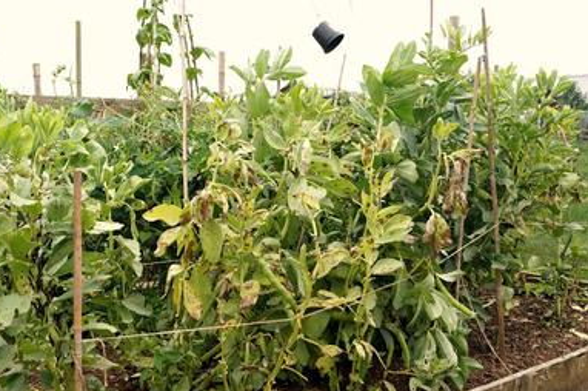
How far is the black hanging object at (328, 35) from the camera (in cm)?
330.1
